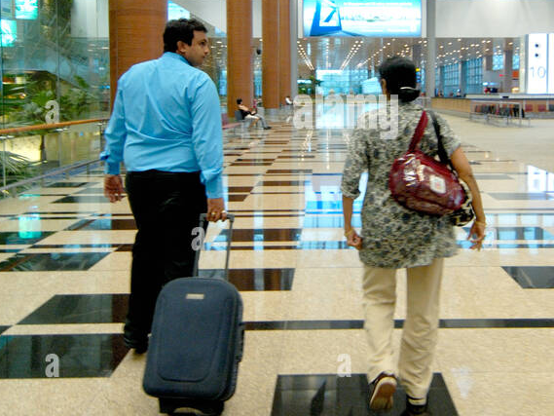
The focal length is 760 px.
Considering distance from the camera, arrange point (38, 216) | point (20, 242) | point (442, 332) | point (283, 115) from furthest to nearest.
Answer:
point (283, 115)
point (38, 216)
point (20, 242)
point (442, 332)

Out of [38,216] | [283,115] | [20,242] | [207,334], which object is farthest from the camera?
[283,115]

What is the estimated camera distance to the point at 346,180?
10.7ft

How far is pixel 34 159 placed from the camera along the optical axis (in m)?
10.6

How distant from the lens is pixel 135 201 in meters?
3.69

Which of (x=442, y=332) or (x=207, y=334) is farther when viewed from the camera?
(x=442, y=332)

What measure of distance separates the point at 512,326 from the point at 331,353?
3.67 feet

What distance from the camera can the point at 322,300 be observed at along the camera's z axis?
5.00m

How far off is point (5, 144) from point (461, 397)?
776cm

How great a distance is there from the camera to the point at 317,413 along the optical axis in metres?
3.27

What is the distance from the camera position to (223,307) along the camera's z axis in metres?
3.07

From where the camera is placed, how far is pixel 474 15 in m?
44.1

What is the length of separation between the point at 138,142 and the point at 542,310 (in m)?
2.67

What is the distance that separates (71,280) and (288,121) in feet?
87.9

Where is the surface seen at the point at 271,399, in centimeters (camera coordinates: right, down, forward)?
(-2, 84, 344)

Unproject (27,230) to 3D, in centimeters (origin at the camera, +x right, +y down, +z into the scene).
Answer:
(-240, 20, 767)

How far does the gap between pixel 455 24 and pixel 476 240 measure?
43615 mm

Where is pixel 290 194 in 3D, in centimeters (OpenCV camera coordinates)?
(19, -19, 1002)

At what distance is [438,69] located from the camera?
6306 cm

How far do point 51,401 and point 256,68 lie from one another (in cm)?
4504

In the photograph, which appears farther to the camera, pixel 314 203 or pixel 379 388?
pixel 314 203

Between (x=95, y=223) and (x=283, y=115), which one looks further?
(x=283, y=115)

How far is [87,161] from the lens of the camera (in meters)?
12.8
